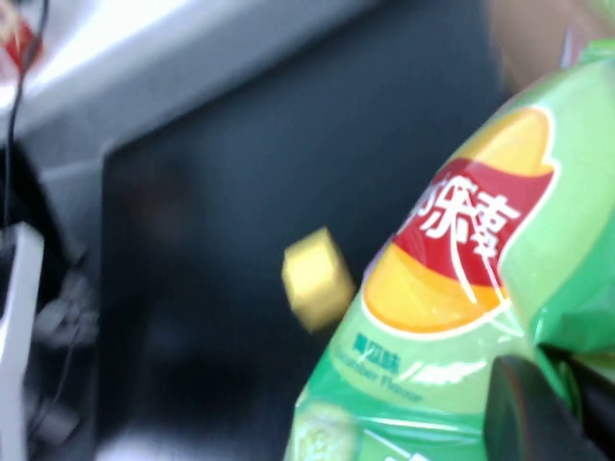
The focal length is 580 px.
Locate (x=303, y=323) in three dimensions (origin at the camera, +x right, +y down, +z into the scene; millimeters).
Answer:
(-2, 58, 420)

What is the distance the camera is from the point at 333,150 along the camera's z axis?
0.488 metres

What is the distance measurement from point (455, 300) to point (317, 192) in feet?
1.206

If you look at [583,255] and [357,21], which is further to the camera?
[357,21]

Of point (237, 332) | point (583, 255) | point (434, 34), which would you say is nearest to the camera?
point (583, 255)

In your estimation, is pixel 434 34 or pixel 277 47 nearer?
pixel 434 34

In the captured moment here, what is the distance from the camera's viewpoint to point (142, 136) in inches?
24.20

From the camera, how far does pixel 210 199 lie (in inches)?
20.69

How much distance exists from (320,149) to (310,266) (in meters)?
0.125

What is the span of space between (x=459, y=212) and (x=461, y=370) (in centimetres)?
3.0

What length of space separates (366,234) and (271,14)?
27.1 centimetres

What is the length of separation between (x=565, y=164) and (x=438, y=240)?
2.6 centimetres

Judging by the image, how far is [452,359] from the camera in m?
0.111

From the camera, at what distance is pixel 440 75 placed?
47.6 cm

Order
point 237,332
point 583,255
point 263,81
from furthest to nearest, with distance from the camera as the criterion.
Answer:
point 263,81 > point 237,332 > point 583,255

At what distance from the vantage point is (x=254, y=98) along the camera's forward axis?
56.5 cm

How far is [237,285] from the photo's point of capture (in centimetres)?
46.4

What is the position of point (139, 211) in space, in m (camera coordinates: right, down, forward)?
(-0.159, -0.030, 0.558)

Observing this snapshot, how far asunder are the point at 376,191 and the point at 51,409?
0.310 metres

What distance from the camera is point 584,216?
10.5cm

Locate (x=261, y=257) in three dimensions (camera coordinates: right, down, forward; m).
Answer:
(-0.036, 0.012, 0.467)

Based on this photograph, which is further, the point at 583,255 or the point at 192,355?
the point at 192,355

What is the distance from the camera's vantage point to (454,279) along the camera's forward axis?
0.367 ft
